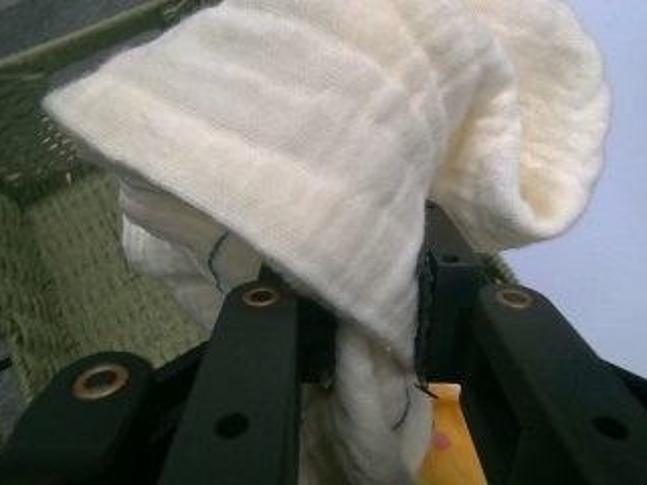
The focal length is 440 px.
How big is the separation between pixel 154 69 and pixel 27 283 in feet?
0.96

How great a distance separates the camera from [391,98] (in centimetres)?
8.4

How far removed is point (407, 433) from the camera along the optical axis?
0.09 meters

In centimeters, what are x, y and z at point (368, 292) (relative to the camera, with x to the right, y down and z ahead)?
(0.9, 0.9, 8.2)

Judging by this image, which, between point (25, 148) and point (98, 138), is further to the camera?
point (25, 148)

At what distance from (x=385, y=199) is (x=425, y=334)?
28 mm

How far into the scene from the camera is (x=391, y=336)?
0.278 feet

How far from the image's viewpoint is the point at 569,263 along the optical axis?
33.4 cm

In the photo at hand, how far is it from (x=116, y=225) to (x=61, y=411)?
12.84 inches

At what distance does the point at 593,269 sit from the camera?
0.33 metres

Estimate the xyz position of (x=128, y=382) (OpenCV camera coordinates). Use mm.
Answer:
(-27, 19, 61)

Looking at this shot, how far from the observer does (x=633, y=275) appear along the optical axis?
1.079 ft

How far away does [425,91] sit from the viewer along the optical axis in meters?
0.09

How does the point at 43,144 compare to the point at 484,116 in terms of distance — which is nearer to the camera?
the point at 484,116

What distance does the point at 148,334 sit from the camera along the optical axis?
1.061 ft

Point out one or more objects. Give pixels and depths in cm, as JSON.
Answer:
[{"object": "cream cloth", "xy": [340, 170], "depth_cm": 8.1}]

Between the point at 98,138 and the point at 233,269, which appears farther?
the point at 233,269
